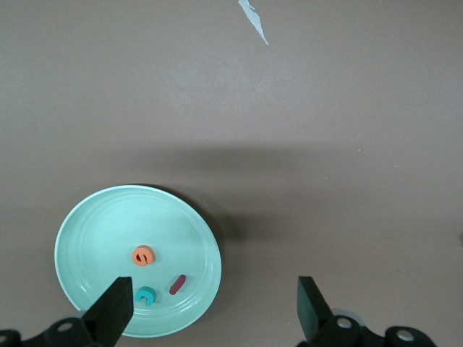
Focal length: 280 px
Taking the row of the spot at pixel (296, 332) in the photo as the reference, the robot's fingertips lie above it.
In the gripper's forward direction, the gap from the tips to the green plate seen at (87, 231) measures 17.4 centimeters.
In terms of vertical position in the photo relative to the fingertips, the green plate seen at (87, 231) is further up.
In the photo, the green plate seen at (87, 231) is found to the left of the gripper.
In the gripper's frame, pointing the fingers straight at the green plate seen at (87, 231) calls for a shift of 16.9 centimeters to the left and 2.0 centimeters down.
